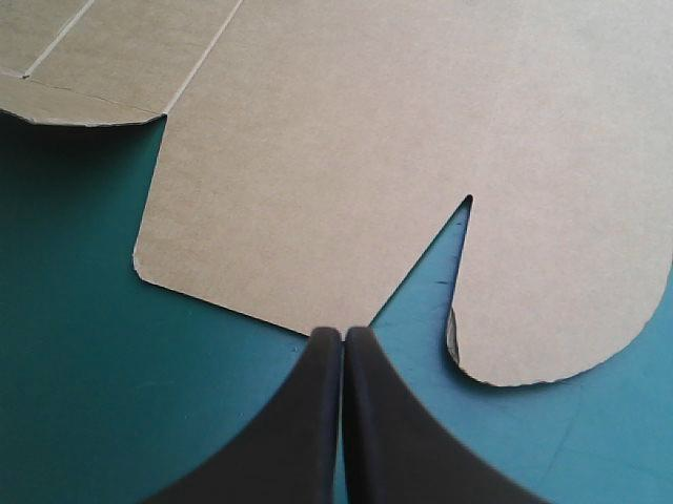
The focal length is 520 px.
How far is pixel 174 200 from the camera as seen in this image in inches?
10.26

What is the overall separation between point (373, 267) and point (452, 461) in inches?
6.67

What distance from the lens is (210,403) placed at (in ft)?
0.726

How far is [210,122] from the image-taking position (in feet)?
0.928

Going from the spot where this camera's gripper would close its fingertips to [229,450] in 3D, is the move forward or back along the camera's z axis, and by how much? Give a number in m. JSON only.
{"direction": "back", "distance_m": 0.052}

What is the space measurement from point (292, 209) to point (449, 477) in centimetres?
20.3

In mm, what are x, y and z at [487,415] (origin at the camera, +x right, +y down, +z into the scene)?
(60, 74, 206)

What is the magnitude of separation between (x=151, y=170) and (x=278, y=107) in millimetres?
76

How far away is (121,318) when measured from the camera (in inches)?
9.63

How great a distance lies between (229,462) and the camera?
68 mm

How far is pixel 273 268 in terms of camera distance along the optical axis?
0.796 ft

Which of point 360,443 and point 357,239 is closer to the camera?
point 360,443

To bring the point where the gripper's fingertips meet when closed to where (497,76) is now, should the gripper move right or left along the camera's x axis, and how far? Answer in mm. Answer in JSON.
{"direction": "right", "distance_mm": 86}

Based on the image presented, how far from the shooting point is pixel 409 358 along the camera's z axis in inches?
8.56

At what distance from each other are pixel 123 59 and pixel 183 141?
7.8cm

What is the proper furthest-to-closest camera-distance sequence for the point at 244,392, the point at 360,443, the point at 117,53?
the point at 117,53 > the point at 244,392 > the point at 360,443

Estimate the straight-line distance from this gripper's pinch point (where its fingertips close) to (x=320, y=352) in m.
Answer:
0.021

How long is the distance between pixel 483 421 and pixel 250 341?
0.337 ft

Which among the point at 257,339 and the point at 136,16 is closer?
the point at 257,339

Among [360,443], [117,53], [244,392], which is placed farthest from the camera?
[117,53]

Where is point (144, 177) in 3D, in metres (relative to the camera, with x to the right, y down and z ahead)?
(-0.102, -0.027, 0.279)

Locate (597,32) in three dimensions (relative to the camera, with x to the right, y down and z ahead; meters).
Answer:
(0.148, -0.110, 0.295)

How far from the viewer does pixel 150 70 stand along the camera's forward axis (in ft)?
1.004

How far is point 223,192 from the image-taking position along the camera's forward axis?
26.5 cm

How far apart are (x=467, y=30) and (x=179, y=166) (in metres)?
0.178

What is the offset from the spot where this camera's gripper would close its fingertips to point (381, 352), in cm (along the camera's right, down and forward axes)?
(0.8, -0.7, -1.7)
